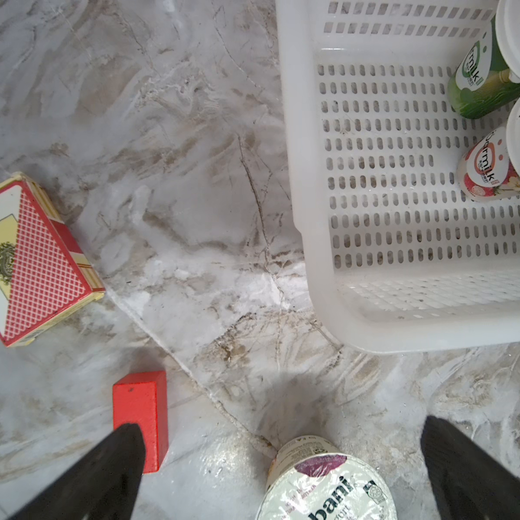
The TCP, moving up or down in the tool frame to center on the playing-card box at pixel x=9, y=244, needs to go 1.4 centimetres up.
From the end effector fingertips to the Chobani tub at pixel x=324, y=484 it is 11.9 centimetres.
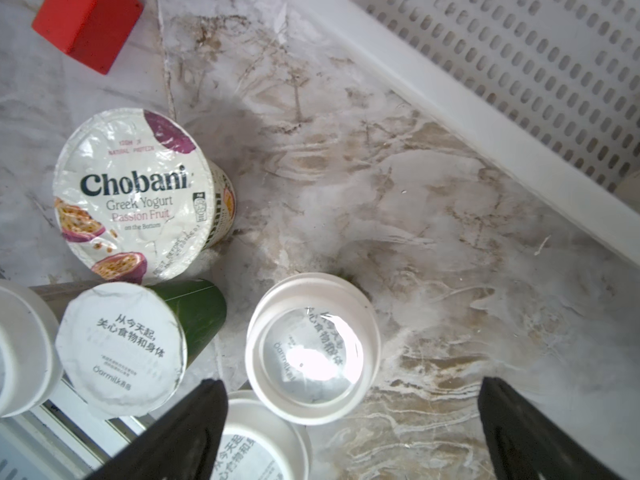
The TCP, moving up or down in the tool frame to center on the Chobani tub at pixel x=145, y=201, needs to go 3.6 centimetres up.
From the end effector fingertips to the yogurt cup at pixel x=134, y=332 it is 13.6 centimetres.
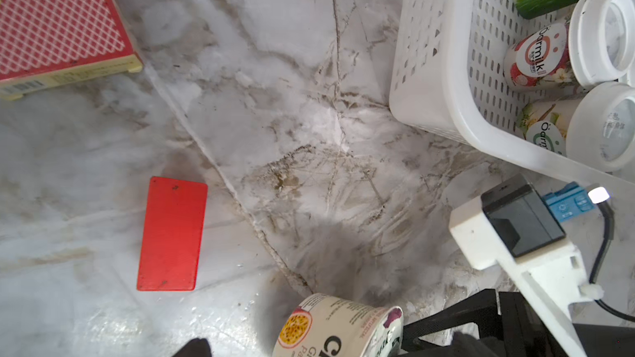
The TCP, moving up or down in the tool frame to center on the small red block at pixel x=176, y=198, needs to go 1.9 centimetres up.
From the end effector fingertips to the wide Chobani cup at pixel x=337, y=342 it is 6.6 centimetres.
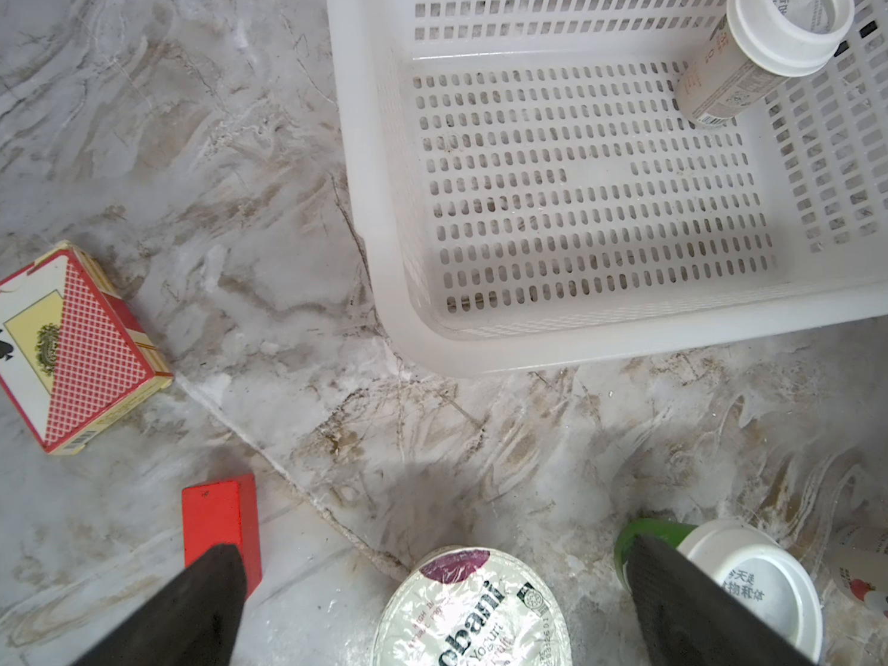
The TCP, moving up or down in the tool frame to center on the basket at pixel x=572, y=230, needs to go 2.0 centimetres up.
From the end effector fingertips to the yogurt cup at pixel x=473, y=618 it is 12.0 centimetres.
